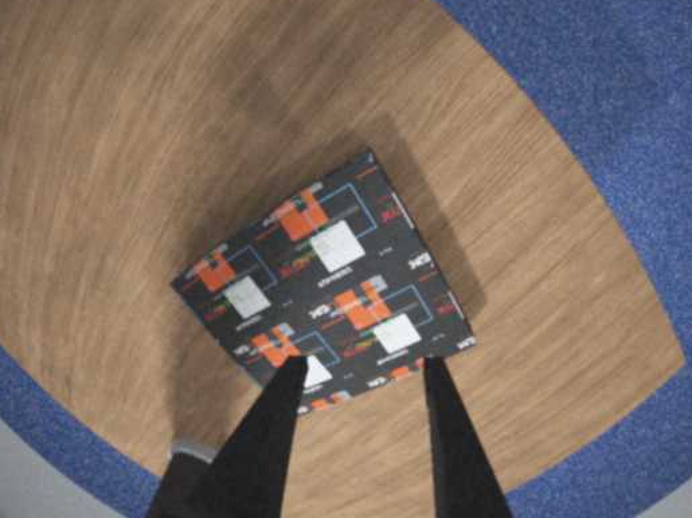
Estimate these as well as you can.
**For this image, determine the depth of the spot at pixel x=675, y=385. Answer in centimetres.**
127.3 centimetres

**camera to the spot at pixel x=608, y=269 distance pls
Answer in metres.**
0.256 metres

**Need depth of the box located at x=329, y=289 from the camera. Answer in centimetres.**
25.2 centimetres

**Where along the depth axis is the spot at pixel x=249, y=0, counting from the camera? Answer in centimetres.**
19.9 centimetres

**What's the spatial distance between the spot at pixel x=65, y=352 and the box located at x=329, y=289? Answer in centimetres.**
42.0 centimetres

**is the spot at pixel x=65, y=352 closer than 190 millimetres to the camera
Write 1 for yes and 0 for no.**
0

